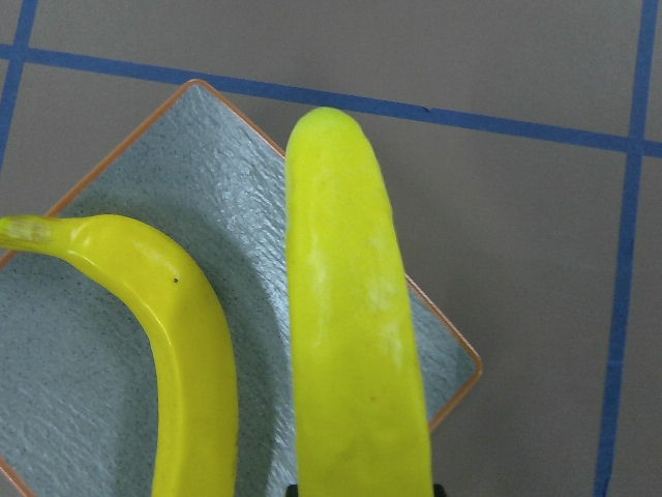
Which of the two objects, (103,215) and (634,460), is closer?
(103,215)

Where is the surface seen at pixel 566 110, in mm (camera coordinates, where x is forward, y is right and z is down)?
(311, 153, -91)

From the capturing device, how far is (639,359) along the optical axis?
0.986 ft

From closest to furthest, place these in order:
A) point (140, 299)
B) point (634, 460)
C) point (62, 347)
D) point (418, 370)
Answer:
point (418, 370) < point (140, 299) < point (62, 347) < point (634, 460)

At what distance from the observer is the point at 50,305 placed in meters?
0.251

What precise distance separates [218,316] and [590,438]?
0.787ft

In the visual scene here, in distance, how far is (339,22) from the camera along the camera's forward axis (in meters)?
0.316

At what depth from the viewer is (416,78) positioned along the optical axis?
313 millimetres

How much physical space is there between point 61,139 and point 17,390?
0.161m

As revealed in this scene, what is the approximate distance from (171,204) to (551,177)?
23.4 centimetres

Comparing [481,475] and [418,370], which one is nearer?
[418,370]

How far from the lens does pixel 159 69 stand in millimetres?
315

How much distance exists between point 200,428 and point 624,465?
0.849ft

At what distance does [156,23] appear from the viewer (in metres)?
0.318

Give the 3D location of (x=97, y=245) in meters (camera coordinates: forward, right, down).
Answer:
(0.231, -0.112, -0.002)

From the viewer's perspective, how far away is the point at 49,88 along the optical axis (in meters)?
0.315

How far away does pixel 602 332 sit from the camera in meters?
0.302

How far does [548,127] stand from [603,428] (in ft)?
0.632

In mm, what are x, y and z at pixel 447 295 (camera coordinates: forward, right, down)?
(304, 74, 29)

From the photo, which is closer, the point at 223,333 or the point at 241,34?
the point at 223,333

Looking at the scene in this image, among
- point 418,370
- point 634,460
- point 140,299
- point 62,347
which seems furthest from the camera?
point 634,460

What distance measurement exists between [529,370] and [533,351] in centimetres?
1.2

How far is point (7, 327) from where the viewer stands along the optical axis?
24.7 cm
